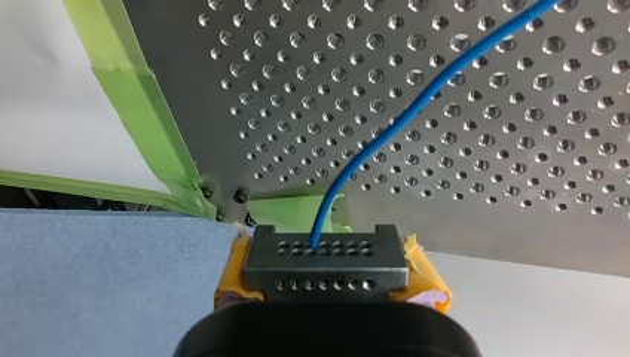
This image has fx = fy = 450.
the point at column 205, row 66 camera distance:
266 mm
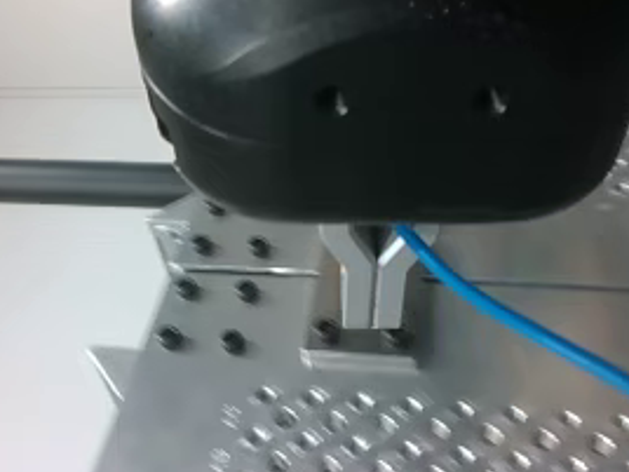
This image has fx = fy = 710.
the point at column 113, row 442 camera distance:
284 mm
